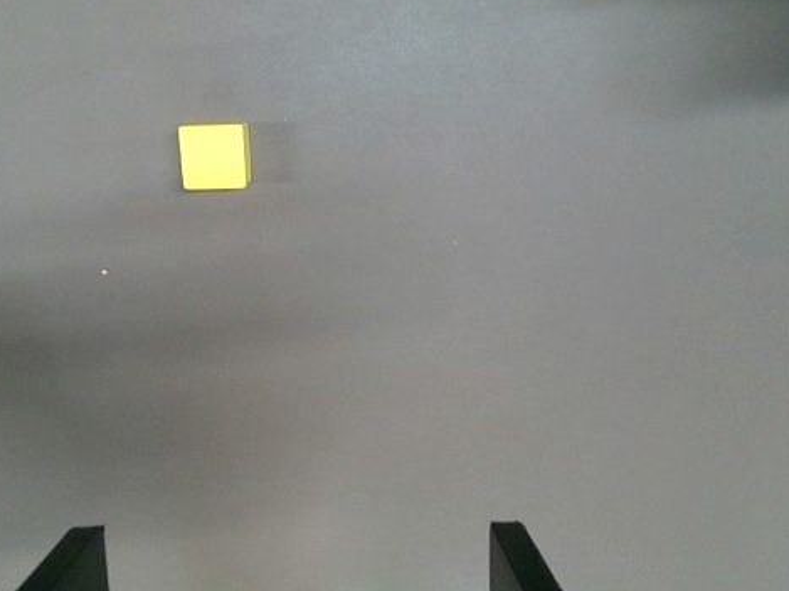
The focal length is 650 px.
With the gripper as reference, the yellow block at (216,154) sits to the left.
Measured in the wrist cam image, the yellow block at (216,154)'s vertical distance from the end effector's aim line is 131 mm up.
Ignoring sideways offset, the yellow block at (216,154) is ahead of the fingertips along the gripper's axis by 352 mm.
